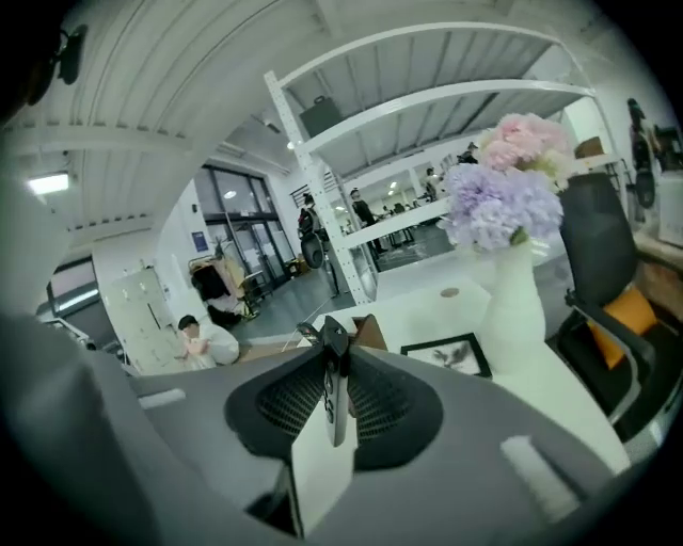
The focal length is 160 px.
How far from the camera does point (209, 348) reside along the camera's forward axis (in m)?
1.38

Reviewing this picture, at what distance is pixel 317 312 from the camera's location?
2.01 metres

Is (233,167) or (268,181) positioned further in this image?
(268,181)

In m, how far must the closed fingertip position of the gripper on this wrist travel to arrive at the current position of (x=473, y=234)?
0.16

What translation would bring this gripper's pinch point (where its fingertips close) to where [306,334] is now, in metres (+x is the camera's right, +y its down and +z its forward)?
(-0.047, 0.067, 0.165)

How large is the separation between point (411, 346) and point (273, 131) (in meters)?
5.66

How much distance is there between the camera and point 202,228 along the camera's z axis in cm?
293.0

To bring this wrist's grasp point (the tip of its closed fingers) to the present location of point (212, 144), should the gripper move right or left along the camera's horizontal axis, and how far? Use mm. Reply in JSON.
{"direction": "left", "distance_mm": 1422}

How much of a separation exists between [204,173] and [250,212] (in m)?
1.80

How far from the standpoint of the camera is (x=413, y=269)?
1009 mm

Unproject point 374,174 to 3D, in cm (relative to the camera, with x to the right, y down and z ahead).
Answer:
(125.6, -318.3, 504.9)

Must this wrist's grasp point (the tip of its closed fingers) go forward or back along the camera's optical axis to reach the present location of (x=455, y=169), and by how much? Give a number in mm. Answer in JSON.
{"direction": "forward", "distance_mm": 52}

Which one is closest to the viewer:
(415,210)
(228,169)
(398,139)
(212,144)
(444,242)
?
(415,210)

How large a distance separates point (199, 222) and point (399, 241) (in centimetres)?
475.1

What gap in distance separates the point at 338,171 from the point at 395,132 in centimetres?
41.3

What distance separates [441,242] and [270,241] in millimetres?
4853

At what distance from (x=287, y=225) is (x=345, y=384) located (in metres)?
6.16

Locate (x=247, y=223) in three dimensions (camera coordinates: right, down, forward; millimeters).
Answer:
(-2761, -1328, 4484)

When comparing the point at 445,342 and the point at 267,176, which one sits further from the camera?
the point at 267,176

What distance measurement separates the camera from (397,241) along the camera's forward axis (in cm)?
387.7

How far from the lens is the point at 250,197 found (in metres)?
4.81

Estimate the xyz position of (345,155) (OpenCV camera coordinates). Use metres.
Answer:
(0.041, -0.587, 0.751)

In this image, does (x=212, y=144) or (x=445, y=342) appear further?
(x=212, y=144)

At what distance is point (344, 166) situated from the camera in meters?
0.91

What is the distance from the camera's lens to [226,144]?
3.22m

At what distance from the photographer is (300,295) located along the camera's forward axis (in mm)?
3078

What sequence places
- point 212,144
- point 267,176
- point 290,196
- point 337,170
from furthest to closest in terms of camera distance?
point 290,196, point 267,176, point 212,144, point 337,170
